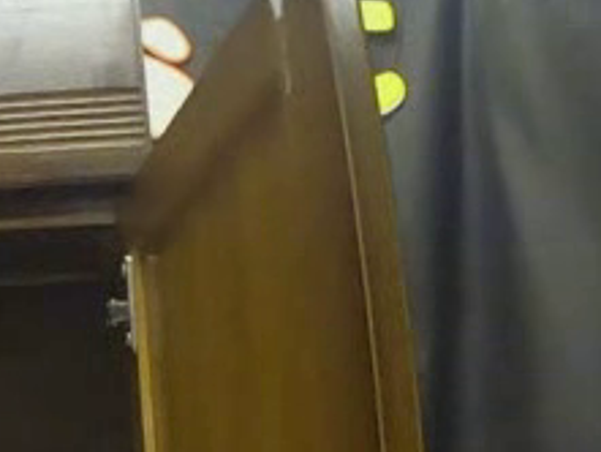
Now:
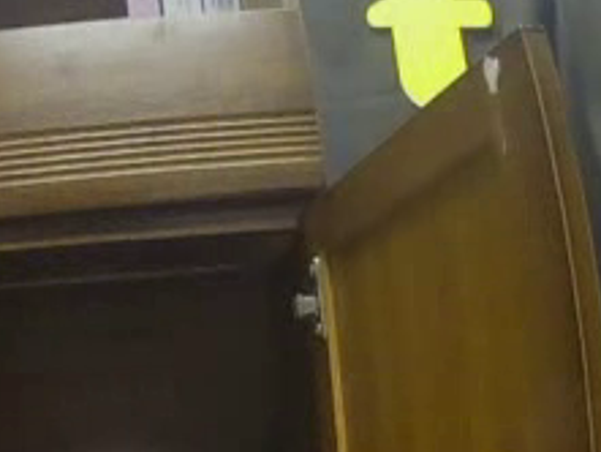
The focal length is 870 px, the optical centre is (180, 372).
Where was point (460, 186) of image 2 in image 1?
[250, 148]
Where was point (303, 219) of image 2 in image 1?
[121, 211]
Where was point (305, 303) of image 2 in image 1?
[118, 308]
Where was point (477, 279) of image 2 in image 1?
[265, 260]
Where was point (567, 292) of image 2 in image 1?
[352, 265]
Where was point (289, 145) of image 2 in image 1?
[108, 127]
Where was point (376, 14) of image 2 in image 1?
hidden
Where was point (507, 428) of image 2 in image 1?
out of view
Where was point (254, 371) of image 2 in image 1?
[106, 389]
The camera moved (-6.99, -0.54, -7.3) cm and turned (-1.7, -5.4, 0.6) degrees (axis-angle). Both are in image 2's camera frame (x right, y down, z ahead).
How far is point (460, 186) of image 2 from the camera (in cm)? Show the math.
Same point in image 1: (250, 148)
Lens distortion: too large to triangulate
Estimated depth ≈ 34.3 cm
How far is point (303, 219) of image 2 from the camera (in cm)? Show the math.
Same point in image 1: (121, 211)
Lens distortion: too large to triangulate
Estimated depth ≈ 58.0 cm
